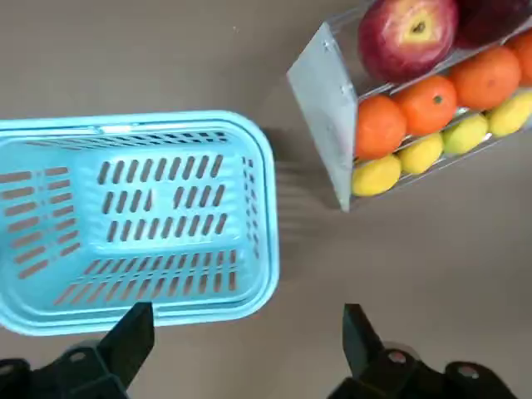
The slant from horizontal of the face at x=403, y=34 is 17°.
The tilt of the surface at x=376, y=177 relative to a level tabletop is 15°.
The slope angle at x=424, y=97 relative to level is 12°.
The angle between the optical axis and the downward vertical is 10°.
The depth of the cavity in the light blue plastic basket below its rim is 7.0 in.
